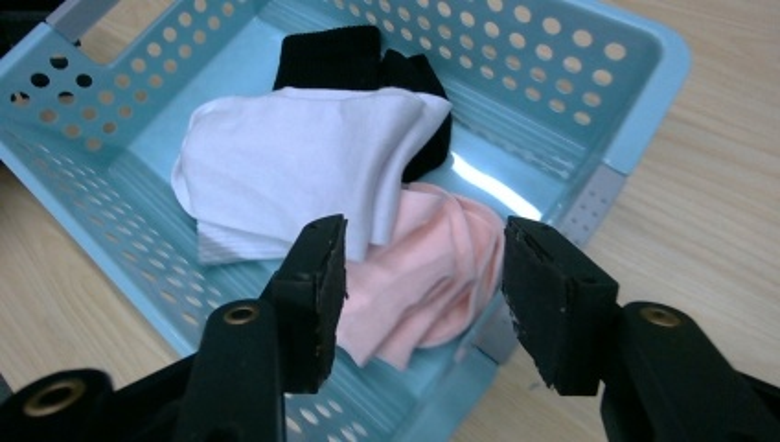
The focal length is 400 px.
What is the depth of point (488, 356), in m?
0.126
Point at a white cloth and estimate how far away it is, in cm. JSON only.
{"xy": [297, 166], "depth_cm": 21.7}
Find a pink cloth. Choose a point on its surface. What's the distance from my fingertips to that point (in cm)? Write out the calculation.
Where the fingertips would meet: pixel (421, 244), depth ≈ 11.2 cm
Pink cloth: pixel (414, 297), depth ≈ 19.2 cm
Ahead = object depth - fingertip depth = 19.2 - 11.2 = 8.0 cm
Right of the fingertips ≈ 0.3 cm
Down from the fingertips ≈ 3.0 cm
Distance = sqrt(ahead^2 + right^2 + down^2) = sqrt(8.0^2 + 0.3^2 + 3.0^2) = 8.5 cm
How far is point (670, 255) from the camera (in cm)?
20.4
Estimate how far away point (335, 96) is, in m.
0.224
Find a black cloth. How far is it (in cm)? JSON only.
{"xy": [339, 61], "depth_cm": 25.8}
